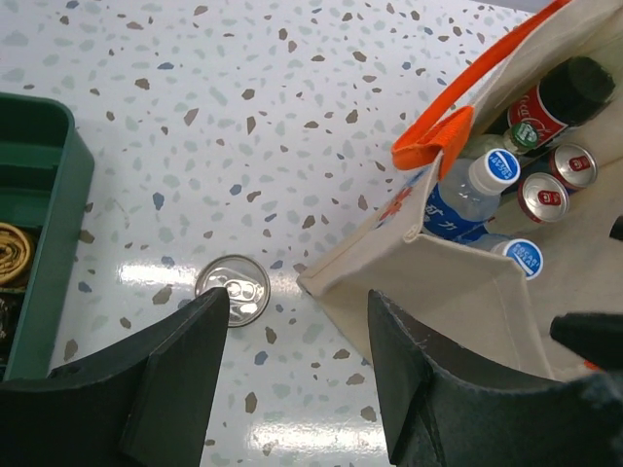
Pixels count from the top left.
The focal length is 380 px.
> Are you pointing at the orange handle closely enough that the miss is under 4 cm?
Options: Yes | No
No
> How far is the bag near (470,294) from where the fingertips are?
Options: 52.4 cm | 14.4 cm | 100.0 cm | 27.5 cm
14.4 cm
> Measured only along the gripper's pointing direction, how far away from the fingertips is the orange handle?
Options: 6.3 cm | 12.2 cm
12.2 cm
